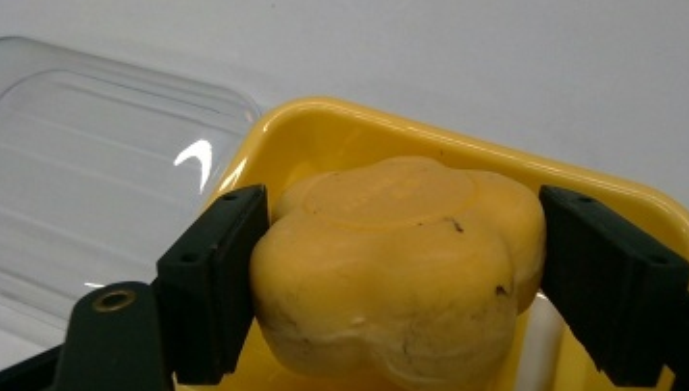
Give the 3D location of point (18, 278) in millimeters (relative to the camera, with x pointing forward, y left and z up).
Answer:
(149, 113, -29)

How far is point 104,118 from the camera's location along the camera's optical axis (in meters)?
0.179

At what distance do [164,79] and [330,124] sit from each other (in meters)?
0.098

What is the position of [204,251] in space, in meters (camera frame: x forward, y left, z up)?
(0.071, 0.023, -0.009)

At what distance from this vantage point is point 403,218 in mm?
77

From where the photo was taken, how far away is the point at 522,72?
17.4cm

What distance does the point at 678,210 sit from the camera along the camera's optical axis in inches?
4.04

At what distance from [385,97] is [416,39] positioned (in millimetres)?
36

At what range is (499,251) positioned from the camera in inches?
2.82

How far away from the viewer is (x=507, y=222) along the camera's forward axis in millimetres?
79

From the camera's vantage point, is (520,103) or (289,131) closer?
(289,131)

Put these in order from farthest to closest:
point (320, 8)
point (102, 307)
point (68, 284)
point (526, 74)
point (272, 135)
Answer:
point (320, 8) → point (526, 74) → point (68, 284) → point (272, 135) → point (102, 307)

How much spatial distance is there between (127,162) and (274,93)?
64mm

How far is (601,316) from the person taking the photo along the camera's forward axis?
0.238 feet

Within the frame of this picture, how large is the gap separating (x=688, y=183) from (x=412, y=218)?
13.1 cm

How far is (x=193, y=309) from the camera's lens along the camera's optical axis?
6.9cm

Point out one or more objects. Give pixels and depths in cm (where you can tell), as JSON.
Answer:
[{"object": "lobed yellow sponge block", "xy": [401, 264], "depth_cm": 7.0}, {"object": "yellow plastic tray", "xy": [622, 203]}]

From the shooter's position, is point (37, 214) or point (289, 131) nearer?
point (289, 131)
